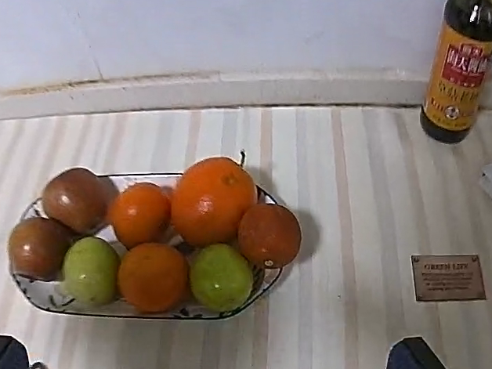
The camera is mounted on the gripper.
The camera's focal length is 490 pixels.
**Do you know how wide the dark orange located at (x=154, y=272) is?**
roughly 2.4 inches

**I want to know how far the patterned oval plate located at (x=45, y=297) is from the dark orange located at (x=154, y=272).**
roughly 4.8 inches

**Say the depth of the patterned oval plate.**
roughly 17.4 inches

**From where this photo was taken, how far away is the dark orange located at (x=154, y=272)?**
roughly 15.8 inches

